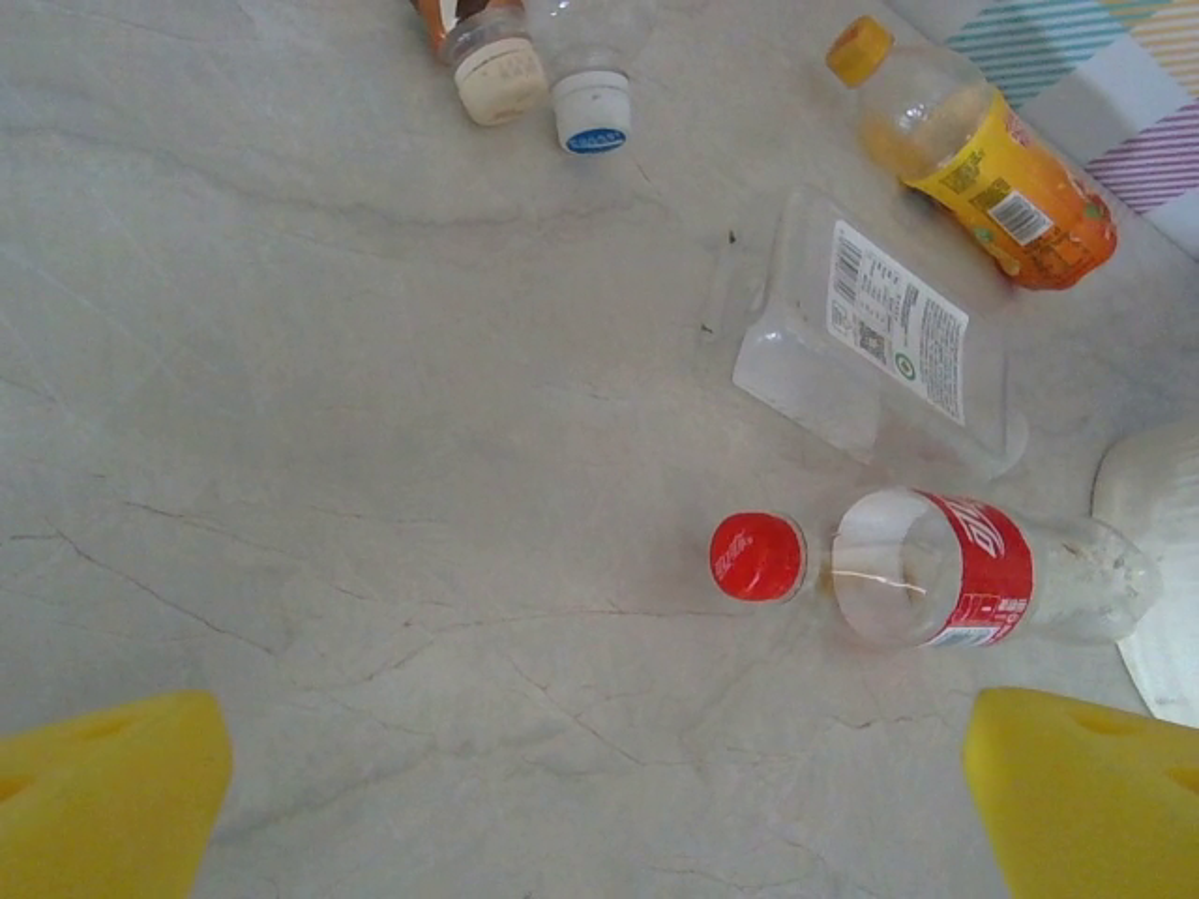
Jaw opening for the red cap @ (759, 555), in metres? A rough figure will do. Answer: 0.03 metres
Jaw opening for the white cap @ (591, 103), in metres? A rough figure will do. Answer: 0.03 metres
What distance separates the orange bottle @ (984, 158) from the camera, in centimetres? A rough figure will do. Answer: 39 centimetres
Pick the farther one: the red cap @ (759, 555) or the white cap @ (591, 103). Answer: The white cap
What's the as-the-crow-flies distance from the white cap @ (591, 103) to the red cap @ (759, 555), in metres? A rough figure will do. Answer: 0.18 metres
